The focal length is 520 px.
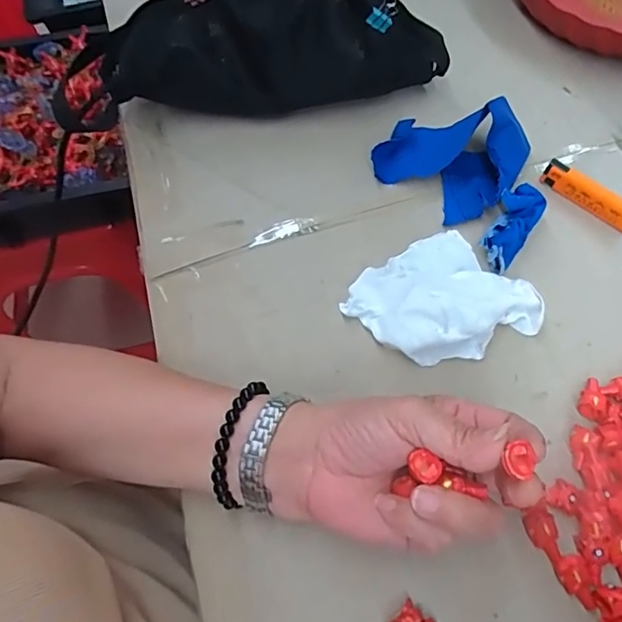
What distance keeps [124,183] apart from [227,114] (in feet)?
0.809

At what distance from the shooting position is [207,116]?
1.518 feet

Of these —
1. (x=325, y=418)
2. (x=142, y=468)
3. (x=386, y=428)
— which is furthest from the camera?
(x=142, y=468)

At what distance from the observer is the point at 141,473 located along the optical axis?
339 mm

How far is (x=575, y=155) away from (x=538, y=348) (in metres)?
0.183

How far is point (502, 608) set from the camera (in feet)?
1.000

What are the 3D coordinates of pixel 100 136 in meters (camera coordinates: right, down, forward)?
(-0.261, -0.223, 0.672)

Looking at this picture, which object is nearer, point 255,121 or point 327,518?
point 327,518

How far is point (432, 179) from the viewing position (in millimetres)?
407

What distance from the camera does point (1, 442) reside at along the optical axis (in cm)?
36.4

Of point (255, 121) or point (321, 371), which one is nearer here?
point (321, 371)

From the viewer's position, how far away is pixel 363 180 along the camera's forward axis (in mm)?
415

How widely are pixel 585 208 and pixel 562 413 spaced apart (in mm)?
166

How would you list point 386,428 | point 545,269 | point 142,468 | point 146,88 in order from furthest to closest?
point 146,88, point 545,269, point 142,468, point 386,428

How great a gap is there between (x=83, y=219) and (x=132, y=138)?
0.912 feet

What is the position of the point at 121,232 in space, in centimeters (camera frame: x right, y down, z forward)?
(-25.1, -11.2, 73.9)

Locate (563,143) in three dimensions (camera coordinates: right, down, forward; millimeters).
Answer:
(220, -146, 417)

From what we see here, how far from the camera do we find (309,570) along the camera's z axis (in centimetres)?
32.2

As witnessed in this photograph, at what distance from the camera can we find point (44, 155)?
678mm

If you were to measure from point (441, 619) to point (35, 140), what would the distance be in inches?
27.45

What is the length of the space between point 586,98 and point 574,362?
26.4cm

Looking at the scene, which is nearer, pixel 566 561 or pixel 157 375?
pixel 566 561

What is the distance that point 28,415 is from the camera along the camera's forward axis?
342 millimetres
